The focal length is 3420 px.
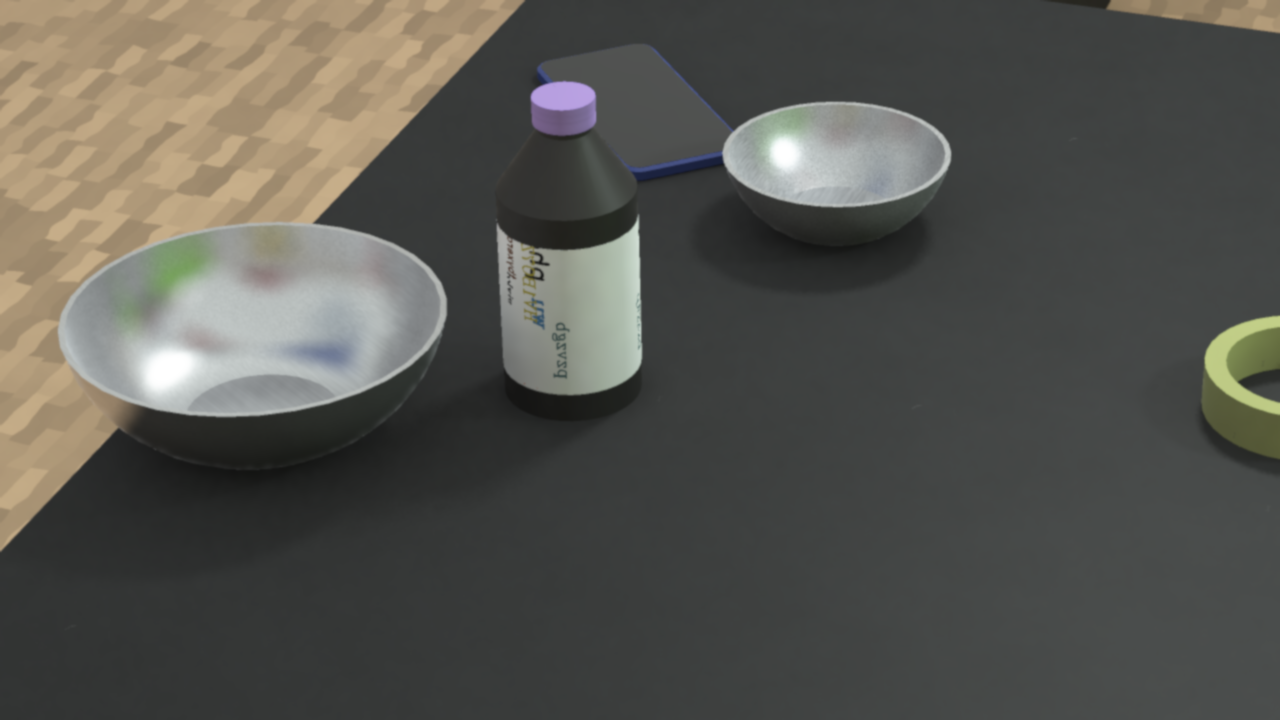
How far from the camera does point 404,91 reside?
11.068ft

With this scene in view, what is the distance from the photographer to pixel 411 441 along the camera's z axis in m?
1.639

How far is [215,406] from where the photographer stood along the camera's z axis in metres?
1.663

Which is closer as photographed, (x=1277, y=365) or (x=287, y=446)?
(x=287, y=446)

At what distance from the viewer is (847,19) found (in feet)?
6.677

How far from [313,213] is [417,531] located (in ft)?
5.294

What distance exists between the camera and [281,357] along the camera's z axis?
1.697m

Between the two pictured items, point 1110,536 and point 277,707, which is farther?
point 1110,536

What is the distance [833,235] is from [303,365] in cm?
28.5

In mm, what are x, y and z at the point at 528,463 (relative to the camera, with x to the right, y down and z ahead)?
(-53, 49, 1620)

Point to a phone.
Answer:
(645, 110)

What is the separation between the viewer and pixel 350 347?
1.689 metres

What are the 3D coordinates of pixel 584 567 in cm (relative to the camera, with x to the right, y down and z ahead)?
(-2.5, 9.4, 154.4)

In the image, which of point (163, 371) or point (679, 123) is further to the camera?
point (679, 123)

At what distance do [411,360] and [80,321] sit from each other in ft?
0.569

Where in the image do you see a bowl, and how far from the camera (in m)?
(254, 341), 1.701 m

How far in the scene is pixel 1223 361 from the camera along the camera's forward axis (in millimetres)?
1641

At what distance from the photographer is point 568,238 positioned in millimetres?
1600

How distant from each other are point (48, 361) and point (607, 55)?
3.576 feet
